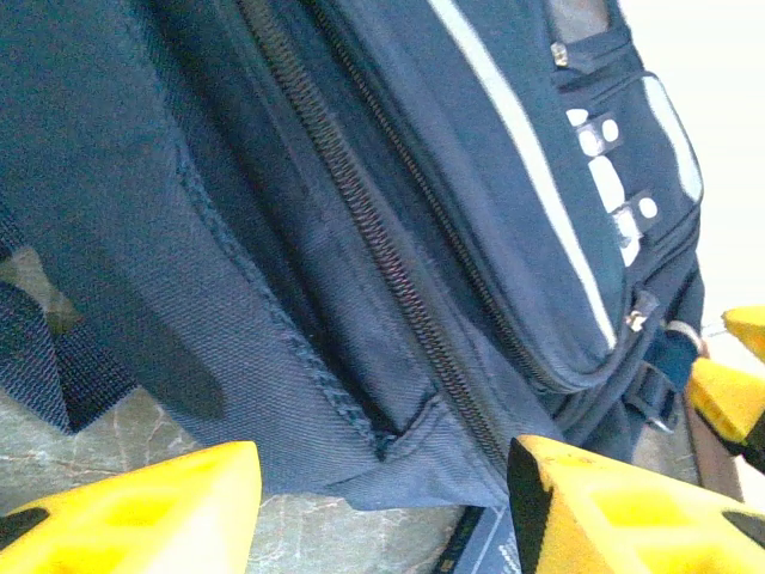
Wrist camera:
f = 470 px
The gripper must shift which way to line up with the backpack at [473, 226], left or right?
right
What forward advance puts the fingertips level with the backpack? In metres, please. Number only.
0.06
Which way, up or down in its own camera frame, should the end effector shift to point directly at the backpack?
up
